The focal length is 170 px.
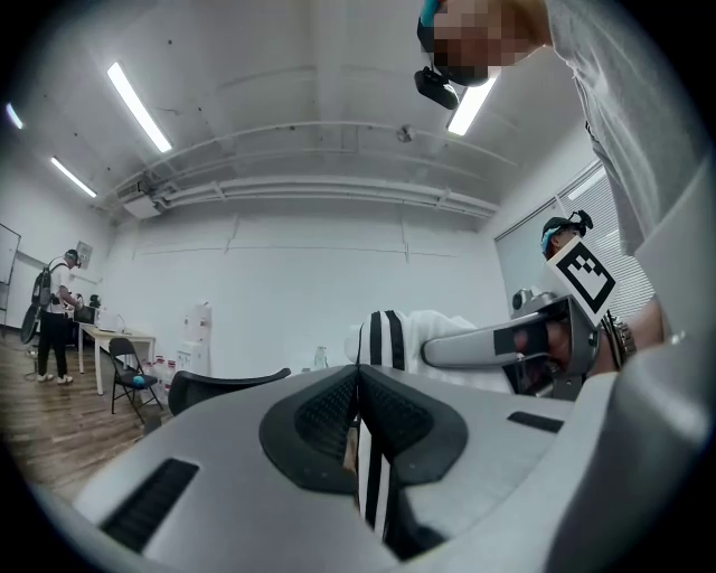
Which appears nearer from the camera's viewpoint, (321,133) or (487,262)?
(321,133)

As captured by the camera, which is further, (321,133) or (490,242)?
(490,242)

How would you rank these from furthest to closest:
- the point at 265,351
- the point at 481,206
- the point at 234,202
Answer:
the point at 234,202, the point at 481,206, the point at 265,351

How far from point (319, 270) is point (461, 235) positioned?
2249 mm

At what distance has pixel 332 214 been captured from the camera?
7.481ft

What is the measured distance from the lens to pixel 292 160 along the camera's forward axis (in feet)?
7.204

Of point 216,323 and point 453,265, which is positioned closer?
point 216,323

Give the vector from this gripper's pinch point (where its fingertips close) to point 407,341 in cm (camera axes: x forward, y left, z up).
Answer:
(4.6, -4.2, -0.4)

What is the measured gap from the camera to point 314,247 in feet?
6.918

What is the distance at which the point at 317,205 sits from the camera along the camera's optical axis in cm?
230.8

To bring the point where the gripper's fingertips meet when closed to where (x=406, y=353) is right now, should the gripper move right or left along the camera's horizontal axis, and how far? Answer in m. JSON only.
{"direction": "right", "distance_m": 0.040}

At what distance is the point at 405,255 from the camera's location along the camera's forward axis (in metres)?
2.194

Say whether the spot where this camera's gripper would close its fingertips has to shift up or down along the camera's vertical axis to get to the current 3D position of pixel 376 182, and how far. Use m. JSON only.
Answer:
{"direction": "up", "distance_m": 1.205}

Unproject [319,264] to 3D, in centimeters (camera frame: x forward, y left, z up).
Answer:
(205.0, 46.3, 23.1)

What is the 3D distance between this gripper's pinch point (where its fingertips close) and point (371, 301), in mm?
1887

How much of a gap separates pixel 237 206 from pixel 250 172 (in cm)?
65.2

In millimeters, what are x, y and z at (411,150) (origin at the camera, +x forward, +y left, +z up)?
(2030, -793, 1942)

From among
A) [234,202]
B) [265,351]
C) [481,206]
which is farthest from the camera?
[234,202]

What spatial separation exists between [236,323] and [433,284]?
2.532m

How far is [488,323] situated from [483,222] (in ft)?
5.320

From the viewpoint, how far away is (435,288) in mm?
2104

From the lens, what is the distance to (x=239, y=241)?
2.048 metres

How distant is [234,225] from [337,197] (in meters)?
1.592

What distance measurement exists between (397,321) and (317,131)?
287.5 centimetres

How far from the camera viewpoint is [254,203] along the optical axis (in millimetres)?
2247

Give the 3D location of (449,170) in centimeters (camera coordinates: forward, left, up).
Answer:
(214.3, -143.3, 175.1)

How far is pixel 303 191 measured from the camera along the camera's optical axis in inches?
74.20
